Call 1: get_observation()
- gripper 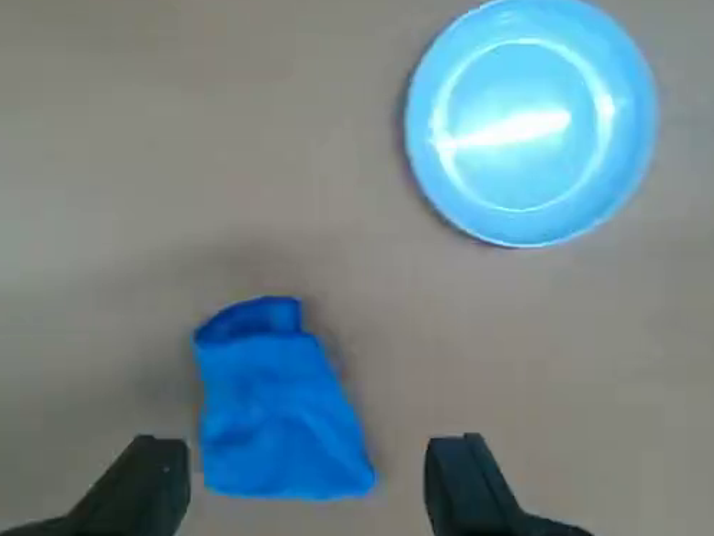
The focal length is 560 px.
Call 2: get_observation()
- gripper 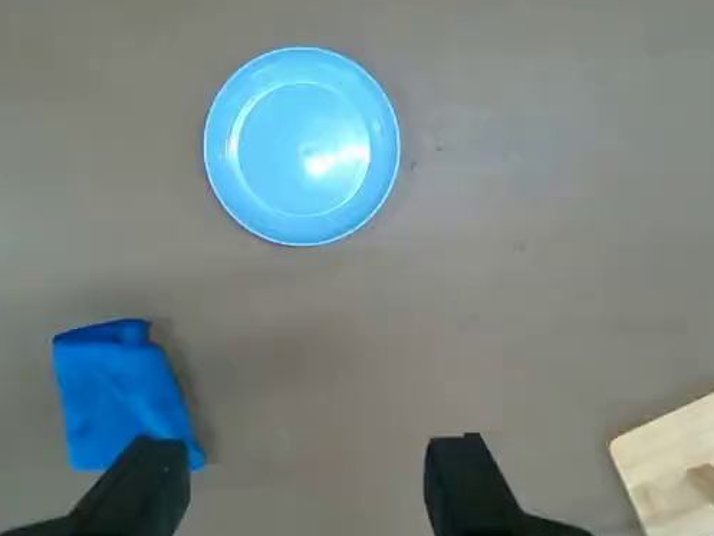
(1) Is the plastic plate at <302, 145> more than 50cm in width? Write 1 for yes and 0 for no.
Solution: 0
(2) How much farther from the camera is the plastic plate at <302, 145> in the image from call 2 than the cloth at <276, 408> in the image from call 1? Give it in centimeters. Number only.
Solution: 12.3
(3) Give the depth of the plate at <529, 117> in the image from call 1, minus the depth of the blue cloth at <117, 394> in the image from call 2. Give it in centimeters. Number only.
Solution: -12.1
